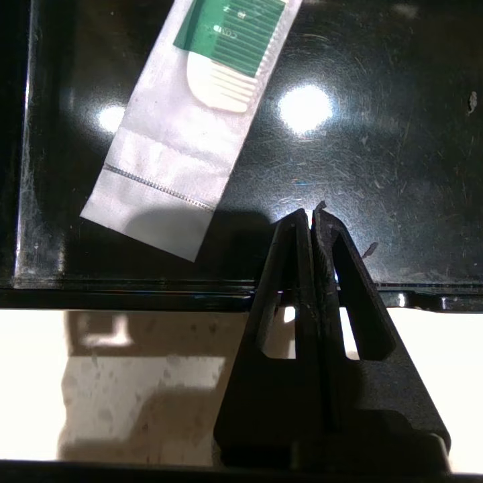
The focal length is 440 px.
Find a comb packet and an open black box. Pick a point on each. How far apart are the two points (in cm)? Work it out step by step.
Comb packet: at (179, 127), depth ~ 14.6 cm
Open black box: at (447, 168), depth ~ 14.8 cm
Offset in the image plane ~ 9.2 cm
Depth offset = 14.8 - 14.6 = 0.2 cm
Distance = sqrt(offset in the image plane**2 + depth offset**2) = sqrt(9.2**2 + 0.2**2) = 9.2 cm
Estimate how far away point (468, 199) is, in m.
0.148
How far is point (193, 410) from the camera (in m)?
0.143
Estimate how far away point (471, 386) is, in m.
0.150
